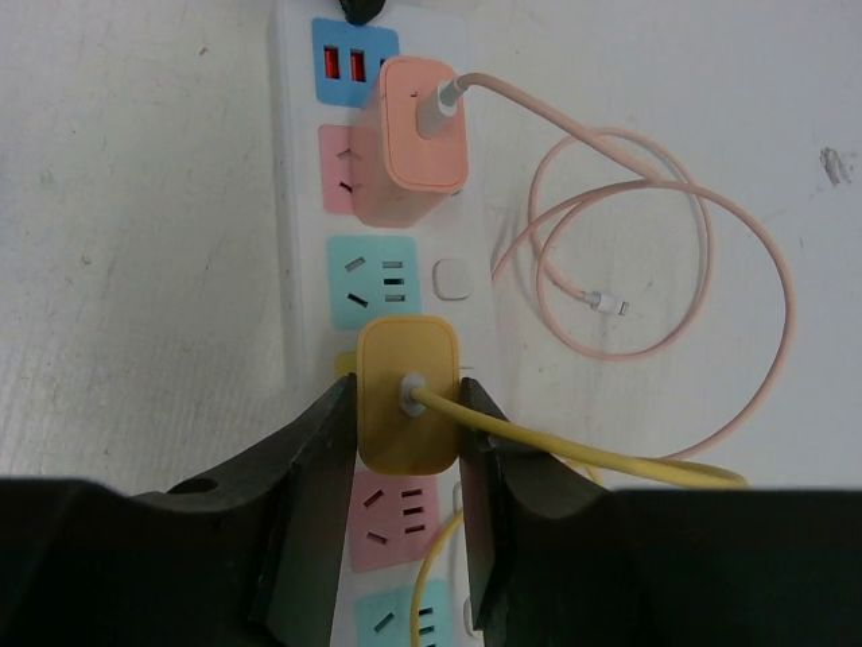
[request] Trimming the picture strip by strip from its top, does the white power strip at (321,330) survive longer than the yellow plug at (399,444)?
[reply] no
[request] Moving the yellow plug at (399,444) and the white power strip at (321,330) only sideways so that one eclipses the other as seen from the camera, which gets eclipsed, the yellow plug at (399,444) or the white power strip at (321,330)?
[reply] the white power strip
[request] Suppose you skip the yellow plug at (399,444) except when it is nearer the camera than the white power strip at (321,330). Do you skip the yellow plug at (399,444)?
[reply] no
